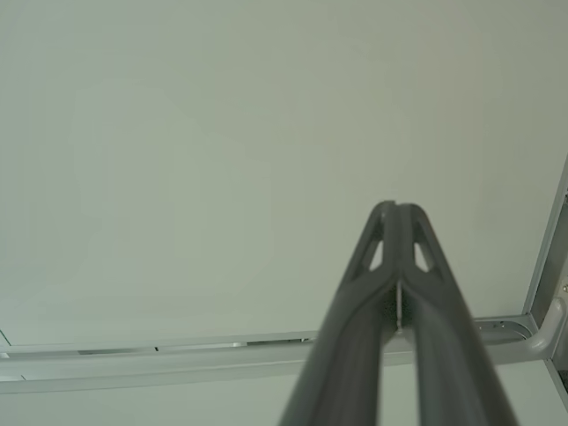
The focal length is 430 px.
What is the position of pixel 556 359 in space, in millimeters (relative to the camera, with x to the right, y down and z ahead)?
(629, 349, 922)

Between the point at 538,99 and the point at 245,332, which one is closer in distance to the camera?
the point at 538,99

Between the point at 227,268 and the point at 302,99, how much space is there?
1.276 ft

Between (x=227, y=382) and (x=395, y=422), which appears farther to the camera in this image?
(x=227, y=382)

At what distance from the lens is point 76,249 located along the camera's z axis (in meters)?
0.914

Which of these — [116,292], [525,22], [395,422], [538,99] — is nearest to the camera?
[525,22]

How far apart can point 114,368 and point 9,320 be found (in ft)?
0.850

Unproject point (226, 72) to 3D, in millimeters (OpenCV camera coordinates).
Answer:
(-85, -215, 681)

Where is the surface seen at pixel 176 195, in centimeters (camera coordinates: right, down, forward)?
(-18.2, -3.2, 81.9)

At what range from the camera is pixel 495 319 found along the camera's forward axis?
94.9 cm

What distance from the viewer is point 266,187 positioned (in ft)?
2.602

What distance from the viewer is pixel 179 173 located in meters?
0.791

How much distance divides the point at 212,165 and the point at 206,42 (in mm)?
206

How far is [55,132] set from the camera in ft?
2.509

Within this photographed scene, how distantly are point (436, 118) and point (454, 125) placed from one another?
0.118 ft

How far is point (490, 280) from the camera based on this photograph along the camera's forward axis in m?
0.889

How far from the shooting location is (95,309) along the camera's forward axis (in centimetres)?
101.6

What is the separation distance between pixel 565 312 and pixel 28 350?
3.750 ft

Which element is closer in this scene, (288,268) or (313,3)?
(313,3)

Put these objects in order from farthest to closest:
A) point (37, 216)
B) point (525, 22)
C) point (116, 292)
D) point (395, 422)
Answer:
point (116, 292) → point (37, 216) → point (395, 422) → point (525, 22)

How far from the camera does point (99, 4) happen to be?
642 millimetres

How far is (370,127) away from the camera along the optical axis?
2.320ft

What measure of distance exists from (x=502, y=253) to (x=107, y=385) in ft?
2.725
